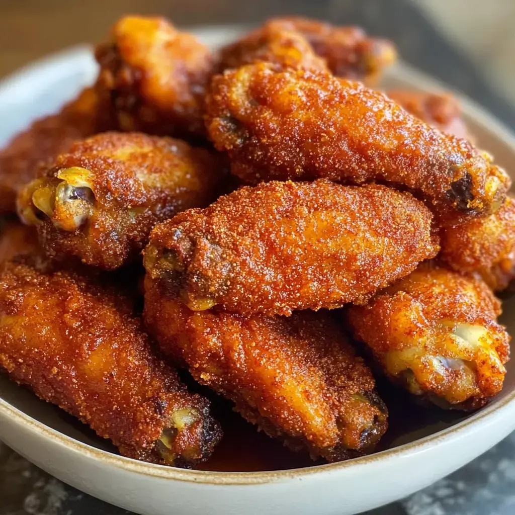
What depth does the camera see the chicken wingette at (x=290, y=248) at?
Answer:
25.1 cm
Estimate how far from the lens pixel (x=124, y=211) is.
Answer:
27.2 cm
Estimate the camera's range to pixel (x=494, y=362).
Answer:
25.8 cm
